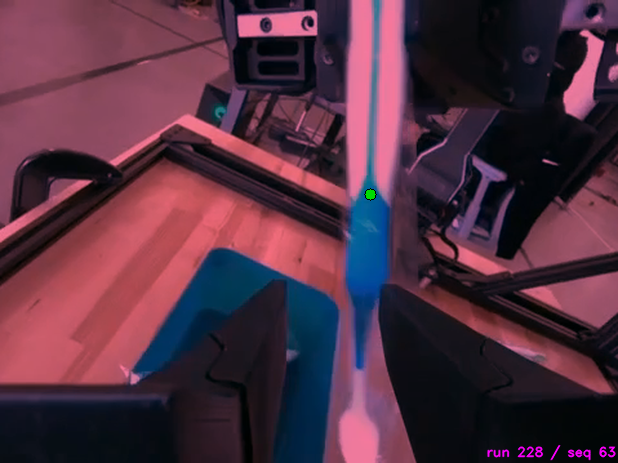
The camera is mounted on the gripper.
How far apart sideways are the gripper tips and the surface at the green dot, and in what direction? 0.9 cm right
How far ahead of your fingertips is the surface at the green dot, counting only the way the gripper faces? 0.9 cm
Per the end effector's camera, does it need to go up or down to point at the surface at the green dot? up
